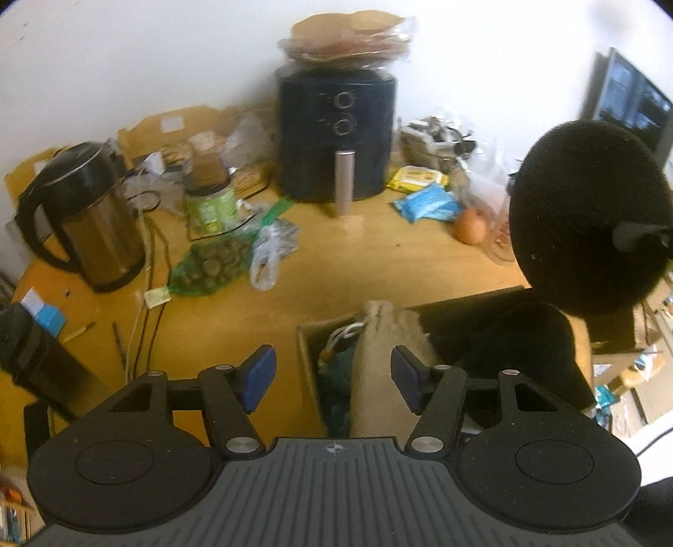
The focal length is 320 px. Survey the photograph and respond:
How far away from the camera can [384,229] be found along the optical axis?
0.604 m

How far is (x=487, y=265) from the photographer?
55.4 centimetres

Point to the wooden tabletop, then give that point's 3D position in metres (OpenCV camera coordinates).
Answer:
(337,261), at (0.006, -0.031, 0.541)

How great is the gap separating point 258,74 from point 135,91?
0.383 m

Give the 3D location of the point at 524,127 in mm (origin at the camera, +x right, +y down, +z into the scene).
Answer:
(706, -564, 901)

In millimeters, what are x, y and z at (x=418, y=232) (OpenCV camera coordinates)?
(170, -93, 606)

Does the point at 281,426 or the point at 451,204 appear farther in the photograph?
the point at 451,204

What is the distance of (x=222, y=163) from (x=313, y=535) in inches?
21.36

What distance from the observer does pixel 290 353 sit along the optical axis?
419 millimetres

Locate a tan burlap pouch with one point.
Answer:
(379,362)

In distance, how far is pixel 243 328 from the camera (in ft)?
1.448

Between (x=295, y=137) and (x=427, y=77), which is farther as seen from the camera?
(x=427, y=77)

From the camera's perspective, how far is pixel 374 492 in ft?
0.149

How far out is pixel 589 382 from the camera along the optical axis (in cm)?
38.0

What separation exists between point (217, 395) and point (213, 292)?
0.432 metres

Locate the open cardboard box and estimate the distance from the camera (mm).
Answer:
(307, 362), 245 mm

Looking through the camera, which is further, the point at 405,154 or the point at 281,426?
the point at 405,154

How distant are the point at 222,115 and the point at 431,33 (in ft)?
2.151

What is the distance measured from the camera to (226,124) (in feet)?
2.527

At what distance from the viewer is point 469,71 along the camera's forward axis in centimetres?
75.4
